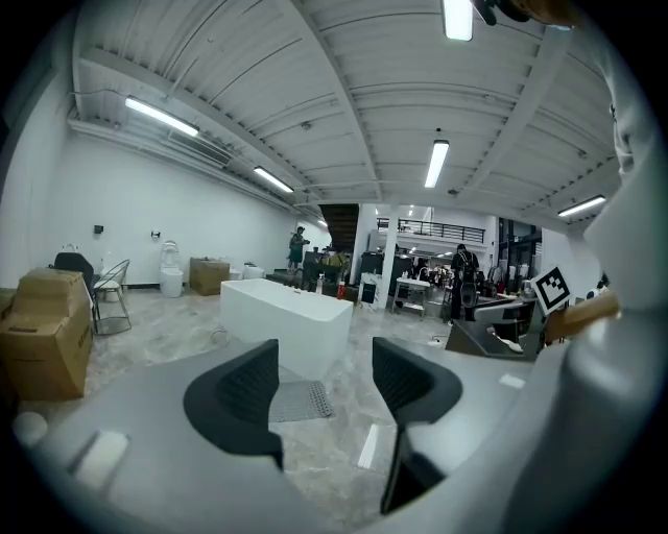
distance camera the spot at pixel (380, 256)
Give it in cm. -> 403.5 centimetres.
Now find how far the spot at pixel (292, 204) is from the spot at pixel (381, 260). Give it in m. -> 3.386 metres.
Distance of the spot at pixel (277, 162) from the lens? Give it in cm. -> 263.8 centimetres.
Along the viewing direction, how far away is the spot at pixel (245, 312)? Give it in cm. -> 147.3 centimetres.
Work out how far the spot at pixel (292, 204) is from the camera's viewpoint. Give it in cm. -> 505.0 centimetres.
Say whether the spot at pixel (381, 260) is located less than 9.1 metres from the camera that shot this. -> Yes.
